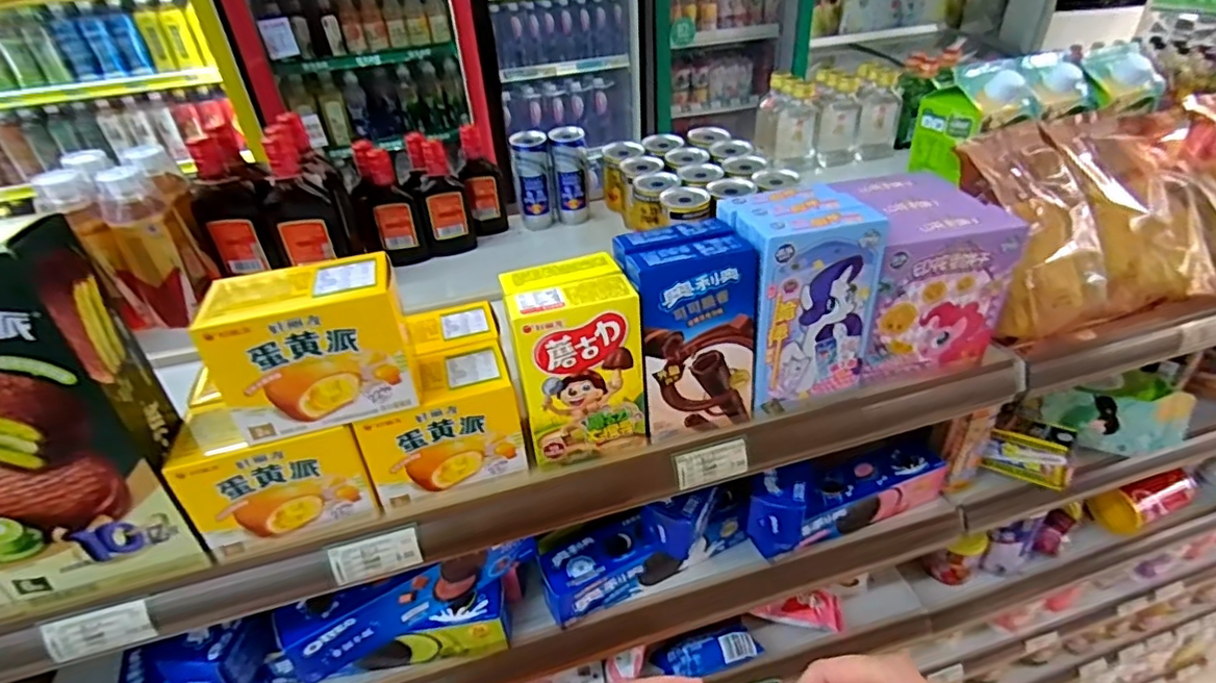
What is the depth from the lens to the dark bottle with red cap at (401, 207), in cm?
82.4
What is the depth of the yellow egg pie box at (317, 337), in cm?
39.5
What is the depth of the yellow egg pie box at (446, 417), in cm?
45.2
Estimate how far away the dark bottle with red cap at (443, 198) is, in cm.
84.0
